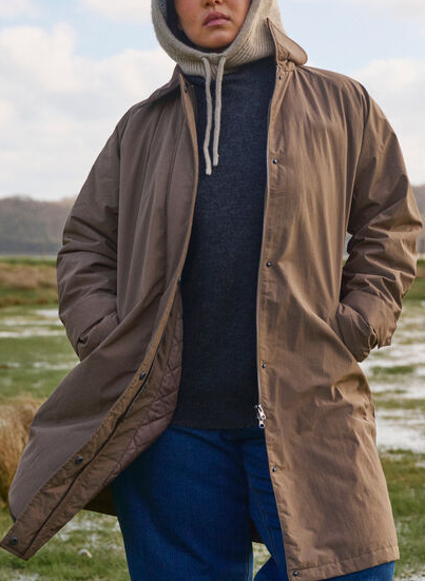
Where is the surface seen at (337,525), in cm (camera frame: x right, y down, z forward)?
(30, 56, 243)

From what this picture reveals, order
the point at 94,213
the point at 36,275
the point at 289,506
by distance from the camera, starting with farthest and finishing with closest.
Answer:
the point at 36,275 > the point at 94,213 > the point at 289,506

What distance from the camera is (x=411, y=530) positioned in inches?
247

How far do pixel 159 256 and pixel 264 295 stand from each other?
30cm

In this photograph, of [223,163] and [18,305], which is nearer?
[223,163]

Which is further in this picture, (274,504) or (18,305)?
(18,305)

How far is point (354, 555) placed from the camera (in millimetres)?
2417

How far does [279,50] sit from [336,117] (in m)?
0.23

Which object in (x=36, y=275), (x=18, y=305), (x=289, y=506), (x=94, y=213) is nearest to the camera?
(x=289, y=506)

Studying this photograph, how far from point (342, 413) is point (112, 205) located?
2.94 ft

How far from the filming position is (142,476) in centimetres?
266

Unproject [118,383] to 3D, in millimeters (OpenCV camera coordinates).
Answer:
(-236, 234, 2596)

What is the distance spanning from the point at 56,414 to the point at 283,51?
1.12 m

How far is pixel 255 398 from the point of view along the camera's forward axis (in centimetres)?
256

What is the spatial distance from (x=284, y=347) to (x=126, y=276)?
20.2 inches

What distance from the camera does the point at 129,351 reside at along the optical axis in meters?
2.60

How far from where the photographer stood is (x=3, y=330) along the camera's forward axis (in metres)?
22.4

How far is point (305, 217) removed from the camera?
2.56 m

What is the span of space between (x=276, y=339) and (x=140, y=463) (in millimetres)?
505

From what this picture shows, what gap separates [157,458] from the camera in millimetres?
2623

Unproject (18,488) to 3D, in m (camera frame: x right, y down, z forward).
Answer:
(-0.50, 0.51, 2.64)

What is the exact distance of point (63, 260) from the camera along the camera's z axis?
2947 mm
